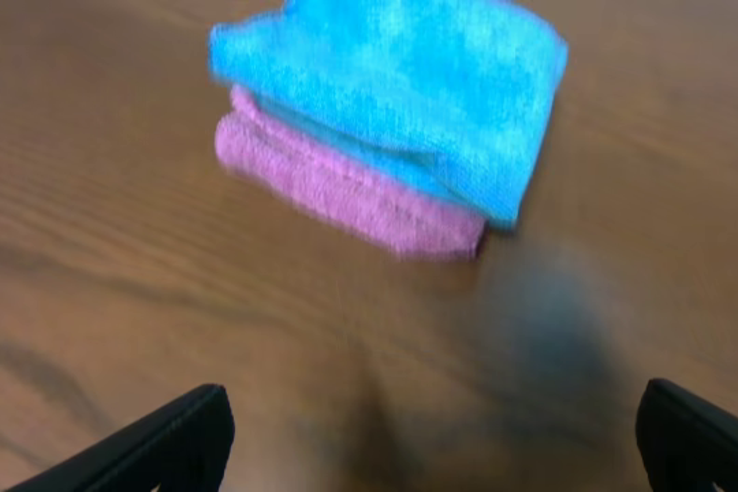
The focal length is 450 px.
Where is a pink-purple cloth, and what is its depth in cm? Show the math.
Position in the image: (425, 227)
Edges: (327, 222), (358, 163)
Size in the image = √((358 − 327)² + (222 − 163)²) = 67 px
Physical size ≈ 3.5 cm
Distance from the camera = focal length × physical size ÷ size in the image = 450 × 3.5 ÷ 67 = 23.5 cm
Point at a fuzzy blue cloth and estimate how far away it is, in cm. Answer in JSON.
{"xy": [416, 81], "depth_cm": 21.7}
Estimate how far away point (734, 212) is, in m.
0.261
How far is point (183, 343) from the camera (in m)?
0.194
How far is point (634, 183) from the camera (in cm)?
26.8
